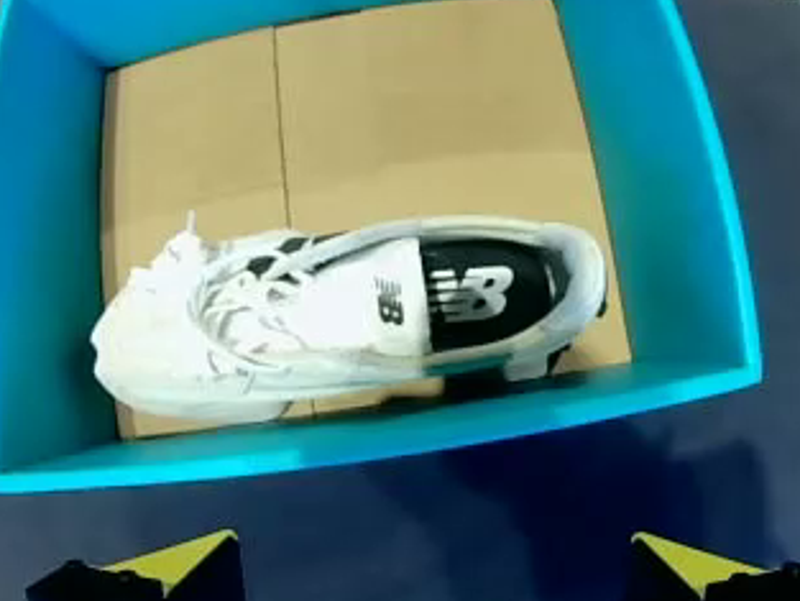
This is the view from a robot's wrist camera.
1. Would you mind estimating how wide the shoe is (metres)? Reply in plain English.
The real-world width of the shoe is close to 0.071 metres.
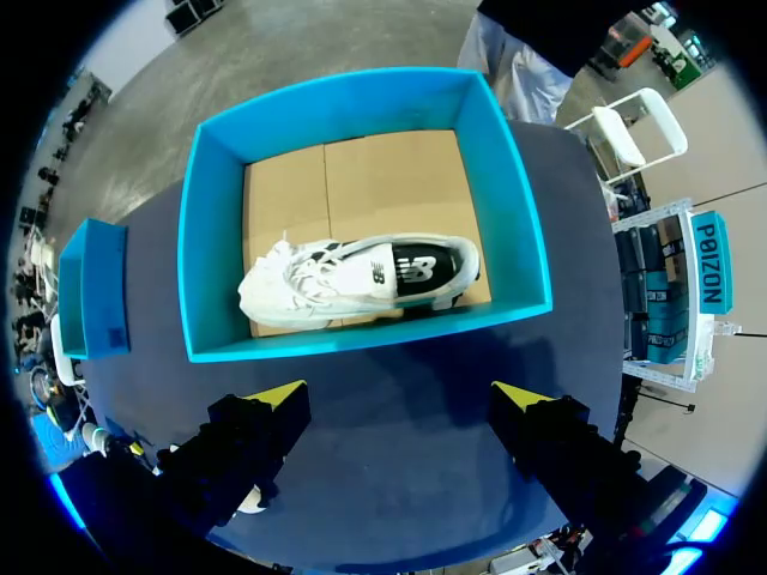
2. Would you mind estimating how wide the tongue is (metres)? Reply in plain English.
The real-world width of the tongue is close to 0.044 metres.
